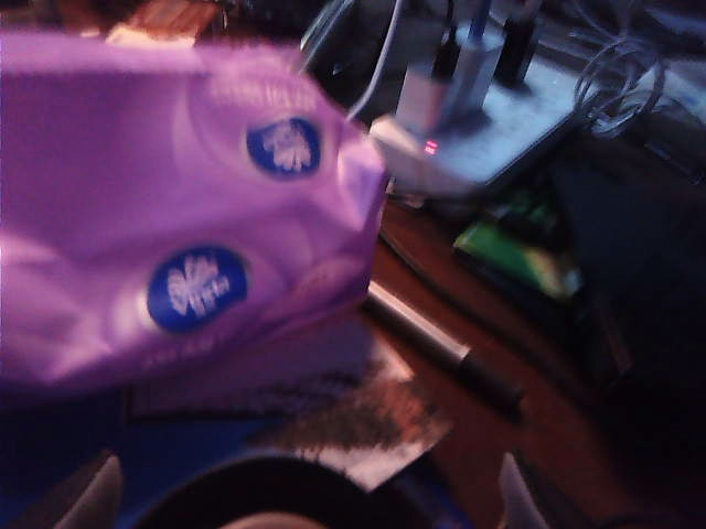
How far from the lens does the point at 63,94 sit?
12.1 centimetres

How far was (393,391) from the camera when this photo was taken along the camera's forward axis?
0.536 feet

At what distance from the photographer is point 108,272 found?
0.119 metres

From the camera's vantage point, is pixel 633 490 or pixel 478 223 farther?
pixel 478 223

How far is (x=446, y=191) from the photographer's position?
0.263 meters

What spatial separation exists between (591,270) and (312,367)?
0.122 m

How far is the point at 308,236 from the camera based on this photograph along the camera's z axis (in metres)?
0.140

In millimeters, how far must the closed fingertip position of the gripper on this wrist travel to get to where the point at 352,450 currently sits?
55

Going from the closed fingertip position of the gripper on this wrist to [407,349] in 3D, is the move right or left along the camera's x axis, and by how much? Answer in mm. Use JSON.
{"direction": "right", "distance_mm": 28}

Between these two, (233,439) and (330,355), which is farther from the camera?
(330,355)

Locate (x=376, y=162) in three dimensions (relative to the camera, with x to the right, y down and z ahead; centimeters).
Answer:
(0.5, -3.1, 15.5)

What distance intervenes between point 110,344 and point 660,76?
0.403 metres

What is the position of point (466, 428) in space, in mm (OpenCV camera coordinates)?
(37, 57, 174)

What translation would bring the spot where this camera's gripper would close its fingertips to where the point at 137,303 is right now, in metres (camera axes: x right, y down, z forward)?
(-0.044, -0.027, 0.025)

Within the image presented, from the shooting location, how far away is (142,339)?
0.393 feet

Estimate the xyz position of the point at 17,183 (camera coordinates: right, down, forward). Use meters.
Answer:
(-0.075, -0.017, 0.111)

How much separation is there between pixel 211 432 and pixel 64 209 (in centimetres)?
7.2

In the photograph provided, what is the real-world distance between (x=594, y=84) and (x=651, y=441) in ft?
0.958

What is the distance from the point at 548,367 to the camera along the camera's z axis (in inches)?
7.98

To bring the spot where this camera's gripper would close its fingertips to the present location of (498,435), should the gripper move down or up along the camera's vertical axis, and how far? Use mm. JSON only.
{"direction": "down", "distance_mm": 23}

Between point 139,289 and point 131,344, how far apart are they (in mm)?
13

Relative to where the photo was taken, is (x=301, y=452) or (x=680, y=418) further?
(x=680, y=418)

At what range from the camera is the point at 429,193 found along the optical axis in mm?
267

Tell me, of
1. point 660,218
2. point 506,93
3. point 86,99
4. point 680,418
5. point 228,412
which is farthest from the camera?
point 506,93

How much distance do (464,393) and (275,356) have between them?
7.2 centimetres

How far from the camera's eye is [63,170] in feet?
0.384

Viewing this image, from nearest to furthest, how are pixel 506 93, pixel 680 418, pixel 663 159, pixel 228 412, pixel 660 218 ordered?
pixel 228 412
pixel 680 418
pixel 660 218
pixel 506 93
pixel 663 159
